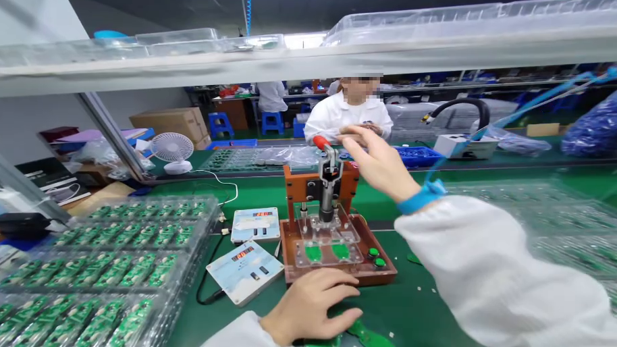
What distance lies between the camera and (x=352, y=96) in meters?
1.056

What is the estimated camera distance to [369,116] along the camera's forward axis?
1244mm

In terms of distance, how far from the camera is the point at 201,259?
45.6cm

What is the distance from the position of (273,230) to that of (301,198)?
0.209 meters

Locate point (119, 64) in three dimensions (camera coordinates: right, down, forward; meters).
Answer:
(-0.286, -0.221, 0.285)

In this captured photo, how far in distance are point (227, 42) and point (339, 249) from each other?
19.31 inches

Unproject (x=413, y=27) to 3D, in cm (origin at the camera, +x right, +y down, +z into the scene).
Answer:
(13.9, -26.3, 30.1)

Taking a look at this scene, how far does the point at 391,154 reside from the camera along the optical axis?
0.293 m

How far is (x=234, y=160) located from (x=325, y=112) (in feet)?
1.963

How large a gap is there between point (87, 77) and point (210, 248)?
1.638 feet

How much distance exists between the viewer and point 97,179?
0.742 m

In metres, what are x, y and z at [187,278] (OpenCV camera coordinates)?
(-0.238, 0.275, 0.392)

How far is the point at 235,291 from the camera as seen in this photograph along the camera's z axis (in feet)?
1.221

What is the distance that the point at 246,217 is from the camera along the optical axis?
0.546 m

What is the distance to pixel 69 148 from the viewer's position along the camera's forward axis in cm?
93.7

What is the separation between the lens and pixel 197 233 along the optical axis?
0.447 metres
